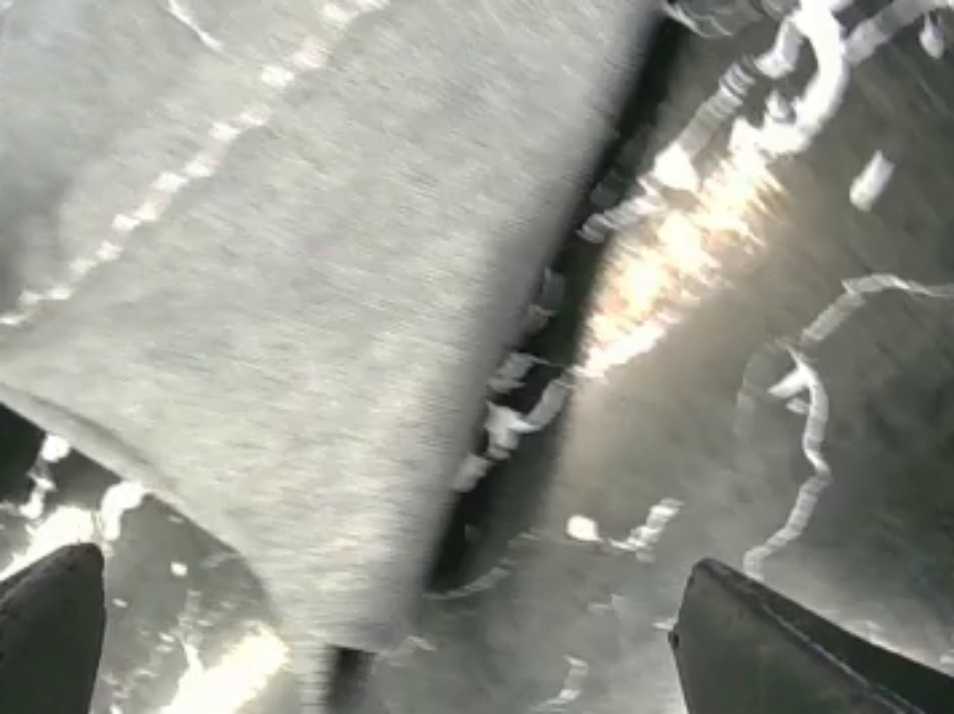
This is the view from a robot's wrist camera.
<question>Relative to the hand, does the cloth located at (322, 38) fall on the left or right?</question>
<answer>Should be left.</answer>
<question>What distance along the pointing axis separates the jaws from the cloth located at (322, 38)?</question>
<answer>I'd say 152 mm.</answer>
